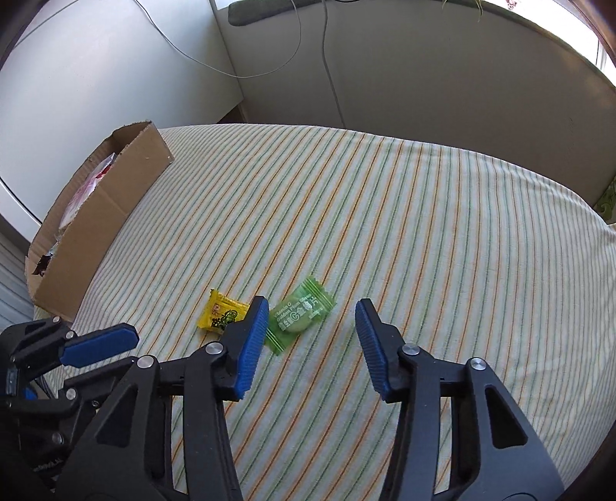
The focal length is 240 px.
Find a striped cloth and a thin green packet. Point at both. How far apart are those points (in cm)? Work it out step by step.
Striped cloth: pixel (469, 251), depth ≈ 13.4 cm
Thin green packet: pixel (308, 303), depth ≈ 13.5 cm
Gap across the image ≈ 11.2 cm
Depth gap = 13.5 - 13.4 = 0.1 cm
Straight-line distance = √(gap across the image² + depth gap²) = √(11.2² + 0.1²) = 11.2 cm
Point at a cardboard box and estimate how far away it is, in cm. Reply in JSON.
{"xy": [144, 155], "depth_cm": 21.3}
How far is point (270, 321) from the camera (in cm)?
13.3
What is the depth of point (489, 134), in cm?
39.2
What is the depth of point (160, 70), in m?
0.338
